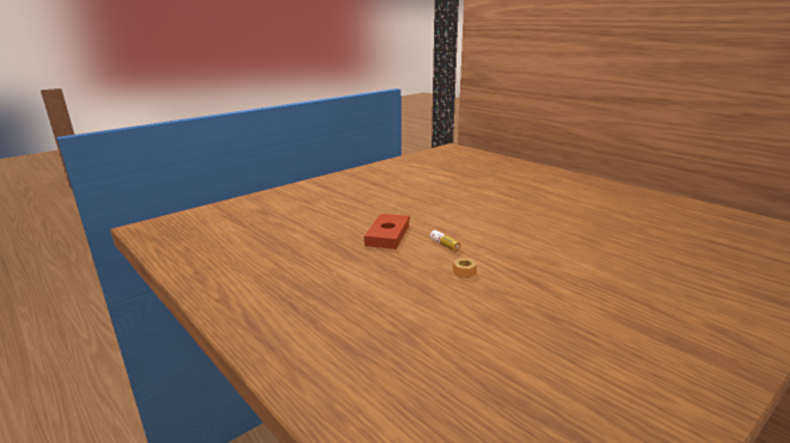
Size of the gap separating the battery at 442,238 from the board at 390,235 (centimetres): 4.0 cm
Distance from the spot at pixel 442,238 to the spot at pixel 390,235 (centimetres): 7.3 cm
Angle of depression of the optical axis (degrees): 23°
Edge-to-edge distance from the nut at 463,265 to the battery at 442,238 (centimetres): 4.2 cm
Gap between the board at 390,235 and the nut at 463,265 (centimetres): 9.6 cm
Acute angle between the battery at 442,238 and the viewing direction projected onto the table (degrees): 35°
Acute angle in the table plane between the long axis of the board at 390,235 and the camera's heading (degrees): 14°
